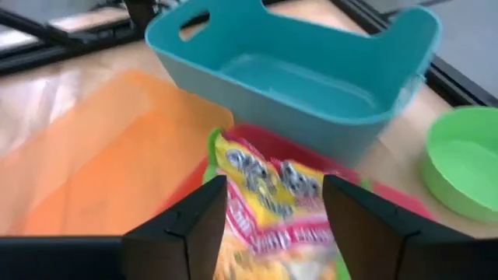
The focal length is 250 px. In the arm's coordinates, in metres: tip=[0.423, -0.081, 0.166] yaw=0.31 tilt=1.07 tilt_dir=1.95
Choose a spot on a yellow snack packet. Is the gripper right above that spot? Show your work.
Yellow snack packet: at (268, 198)
Spot straight below the gripper: (280, 236)
Error right in the picture ≈ -0.005 m
Error up in the picture ≈ 0.026 m
Picture right, in the arm's axes = (cos(yaw), sin(yaw)) = (cos(0.31), sin(0.31)) = (0.952, 0.305)
Picture up, in the arm's axes = (-sin(yaw), cos(yaw)) = (-0.305, 0.952)
Move = error right · picture right + error up · picture up = -0.005 · (0.952, 0.305) + 0.026 · (-0.305, 0.952) = (-0.013, 0.023) m
Target = tip + move = (0.423, -0.081) + (-0.013, 0.023) = (0.410, -0.058) m
Length of the move = √((-0.013)² + 0.023²) = 0.026 m
Lined up (within 0.02 m)? 0.026 ≥ 0.02, so no
